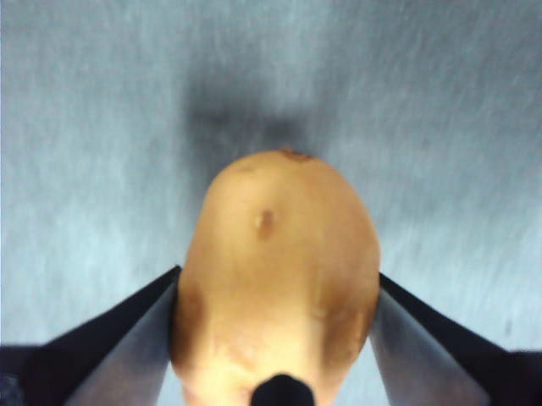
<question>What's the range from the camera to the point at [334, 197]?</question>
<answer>Approximately 0.099 m.</answer>
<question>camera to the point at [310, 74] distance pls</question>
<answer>Approximately 0.134 m.</answer>
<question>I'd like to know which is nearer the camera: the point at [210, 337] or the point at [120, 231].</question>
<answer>The point at [210, 337].</answer>
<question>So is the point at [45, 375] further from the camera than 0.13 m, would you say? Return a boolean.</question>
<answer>False</answer>
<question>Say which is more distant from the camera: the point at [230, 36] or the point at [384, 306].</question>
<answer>The point at [230, 36].</answer>
